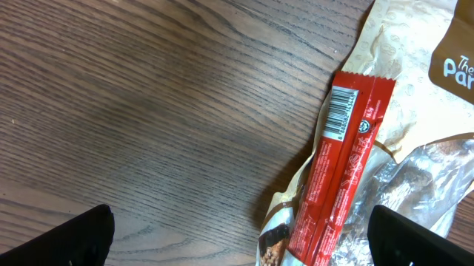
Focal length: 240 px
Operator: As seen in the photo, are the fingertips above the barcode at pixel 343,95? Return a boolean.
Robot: False
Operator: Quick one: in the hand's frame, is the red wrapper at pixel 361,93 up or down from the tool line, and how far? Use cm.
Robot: Up: 3.1 cm
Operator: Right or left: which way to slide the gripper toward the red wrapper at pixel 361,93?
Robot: Right
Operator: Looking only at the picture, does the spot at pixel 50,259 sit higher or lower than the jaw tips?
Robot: Lower
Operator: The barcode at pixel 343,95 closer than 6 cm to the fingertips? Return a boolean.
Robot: False
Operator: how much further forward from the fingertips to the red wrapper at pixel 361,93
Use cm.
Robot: Approximately 6.9 cm
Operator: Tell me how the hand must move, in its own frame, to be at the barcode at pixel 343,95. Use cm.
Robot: Right: 6.6 cm, then up: 2.8 cm, then forward: 7.3 cm
